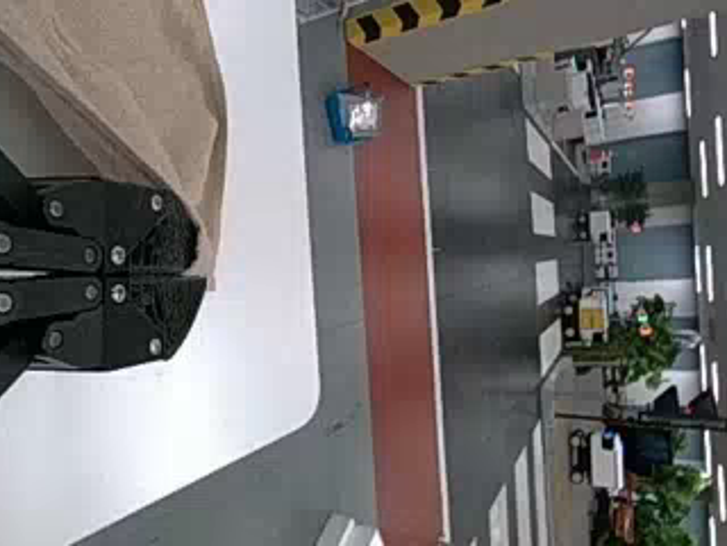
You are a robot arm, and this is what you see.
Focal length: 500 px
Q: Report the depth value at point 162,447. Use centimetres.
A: About 40.0 centimetres.
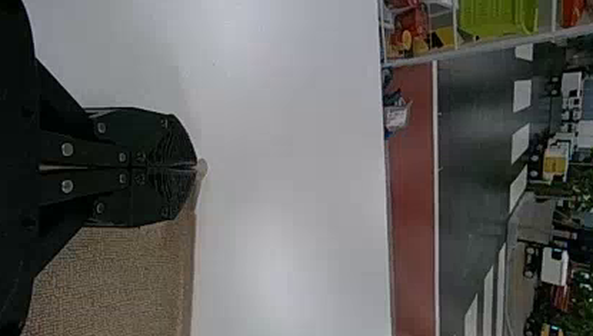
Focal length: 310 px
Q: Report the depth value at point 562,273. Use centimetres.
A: About 626.0 centimetres.
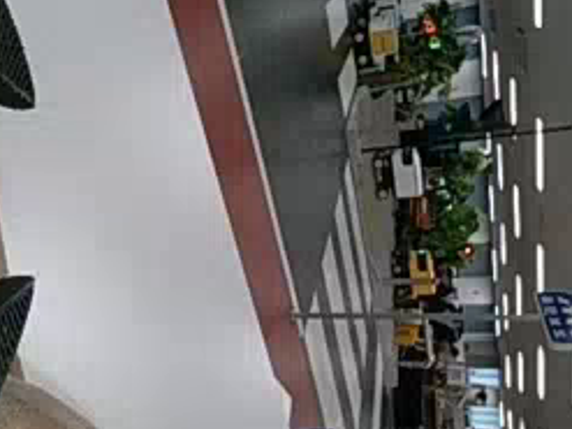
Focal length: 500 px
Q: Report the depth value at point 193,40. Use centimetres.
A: About 247.8 centimetres.
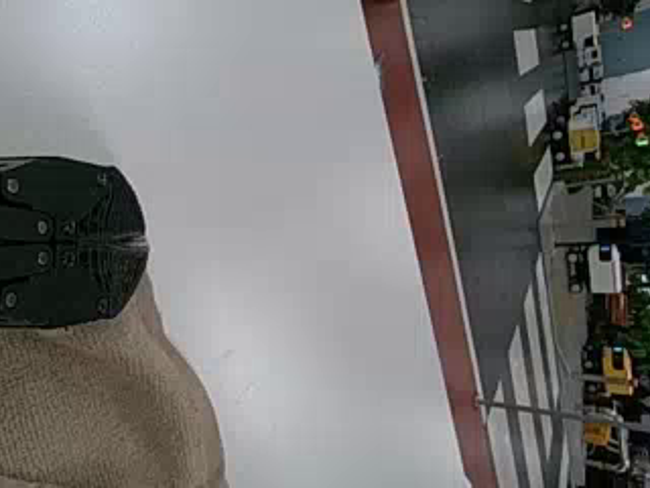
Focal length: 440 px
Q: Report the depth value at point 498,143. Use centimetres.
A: About 447.1 centimetres.
